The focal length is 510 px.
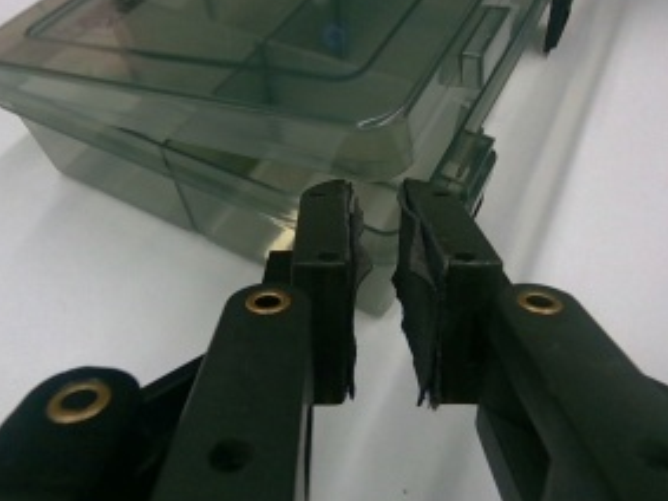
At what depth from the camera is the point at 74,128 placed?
0.14 metres

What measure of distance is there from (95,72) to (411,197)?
96mm

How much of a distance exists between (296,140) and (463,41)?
0.181ft

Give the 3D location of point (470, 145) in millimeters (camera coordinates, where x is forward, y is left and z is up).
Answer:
(131, -35, 27)

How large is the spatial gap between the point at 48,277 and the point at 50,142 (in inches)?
1.67

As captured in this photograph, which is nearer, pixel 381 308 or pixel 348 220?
pixel 348 220

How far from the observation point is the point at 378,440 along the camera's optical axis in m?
0.12

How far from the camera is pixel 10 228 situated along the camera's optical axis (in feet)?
0.55

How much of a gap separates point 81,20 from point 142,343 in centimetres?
10.0

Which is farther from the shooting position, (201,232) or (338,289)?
(201,232)

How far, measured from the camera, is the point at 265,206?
11.5 centimetres

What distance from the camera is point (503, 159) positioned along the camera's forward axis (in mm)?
179

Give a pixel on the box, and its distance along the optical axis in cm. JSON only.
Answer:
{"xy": [230, 69], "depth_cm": 14.0}

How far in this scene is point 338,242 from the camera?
83mm

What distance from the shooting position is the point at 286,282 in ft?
0.28

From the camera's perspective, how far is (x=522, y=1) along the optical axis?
0.16 m

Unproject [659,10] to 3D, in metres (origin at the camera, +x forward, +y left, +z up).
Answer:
(0.232, -0.151, 0.111)

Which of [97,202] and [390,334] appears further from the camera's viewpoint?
[97,202]
